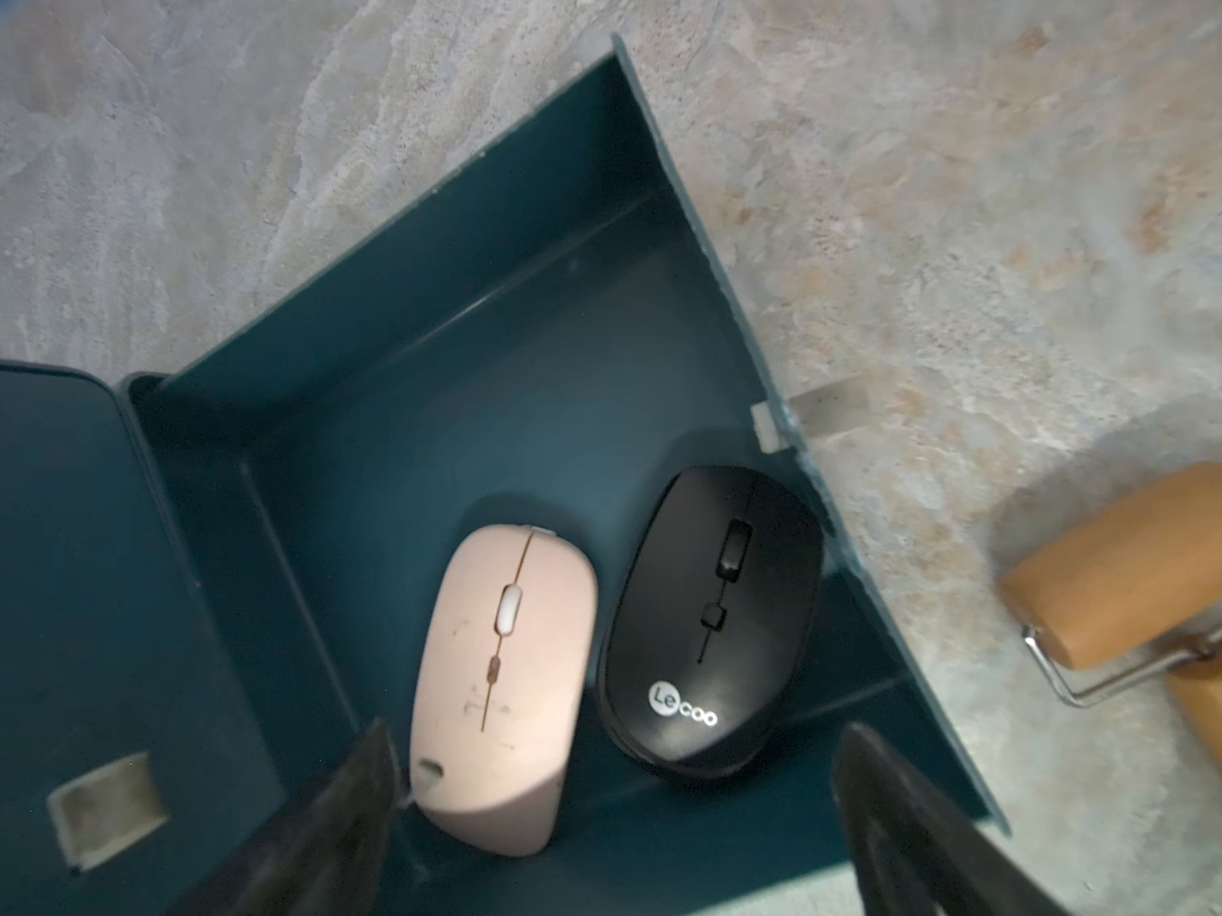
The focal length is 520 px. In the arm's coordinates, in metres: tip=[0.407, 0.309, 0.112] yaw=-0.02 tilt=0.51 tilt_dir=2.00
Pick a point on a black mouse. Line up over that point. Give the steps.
Black mouse: pixel (708, 636)
Where the gripper would land: (681, 639)
Error right in the picture ≈ 0.008 m
Error up in the picture ≈ 0.001 m
Picture right, in the arm's axes = (cos(yaw), sin(yaw)) = (cos(-0.02), sin(-0.02)) = (1.000, -0.020)
Picture up, in the arm's axes = (-sin(yaw), cos(yaw)) = (0.020, 1.000)
Move = error right × picture right + error up × picture up = 0.008 × (1.000, -0.020) + 0.001 × (0.020, 1.000) = (0.008, 0.001) m
Goal = tip + move = (0.407, 0.309) + (0.008, 0.001) = (0.415, 0.310) m
Length of the move = √(0.008² + 0.001²) = 0.008 m
Lined up before the move (within 0.02 m)? 0.008 < 0.02, so yes
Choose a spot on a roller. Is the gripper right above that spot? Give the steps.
Roller: pixel (1180, 543)
Where the gripper would land: (681, 639)
Error right in the picture ≈ 0.127 m
Error up in the picture ≈ 0.033 m
Picture right, in the arm's axes = (cos(yaw), sin(yaw)) = (cos(-0.02), sin(-0.02)) = (1.000, -0.020)
Picture up, in the arm's axes = (-sin(yaw), cos(yaw)) = (0.020, 1.000)
Move = error right × picture right + error up × picture up = 0.127 × (1.000, -0.020) + 0.033 × (0.020, 1.000) = (0.128, 0.030) m
Goal = tip + move = (0.407, 0.309) + (0.128, 0.030) = (0.535, 0.339) m
Length of the move = √(0.128² + 0.030²) = 0.131 m
Lined up (within 0.02 m)? 0.131 ≥ 0.02, so no
